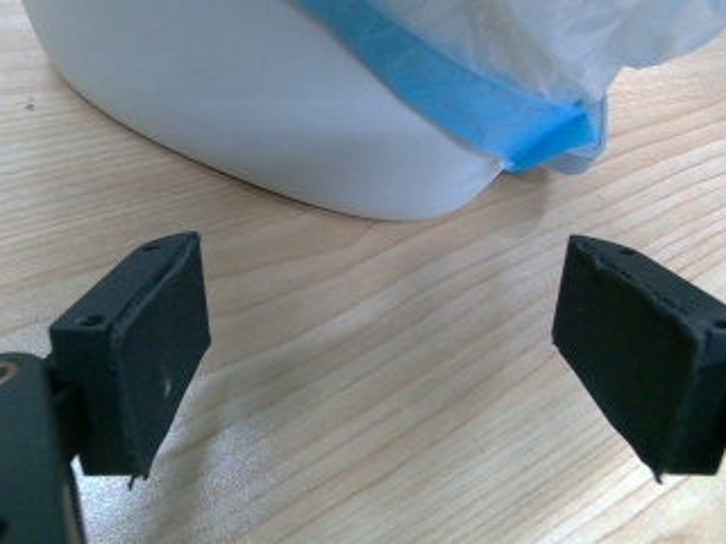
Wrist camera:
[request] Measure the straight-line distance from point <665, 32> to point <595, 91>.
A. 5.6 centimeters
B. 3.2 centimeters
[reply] B
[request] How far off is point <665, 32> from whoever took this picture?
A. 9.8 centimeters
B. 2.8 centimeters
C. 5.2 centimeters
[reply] A
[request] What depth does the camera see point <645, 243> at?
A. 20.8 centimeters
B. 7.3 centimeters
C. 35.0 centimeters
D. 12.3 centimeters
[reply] A
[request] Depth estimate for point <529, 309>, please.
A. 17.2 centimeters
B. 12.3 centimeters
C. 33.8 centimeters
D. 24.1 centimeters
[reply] A
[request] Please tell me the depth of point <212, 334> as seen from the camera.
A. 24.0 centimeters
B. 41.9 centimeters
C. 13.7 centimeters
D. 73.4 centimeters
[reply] C
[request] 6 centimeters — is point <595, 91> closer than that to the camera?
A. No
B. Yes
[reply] A
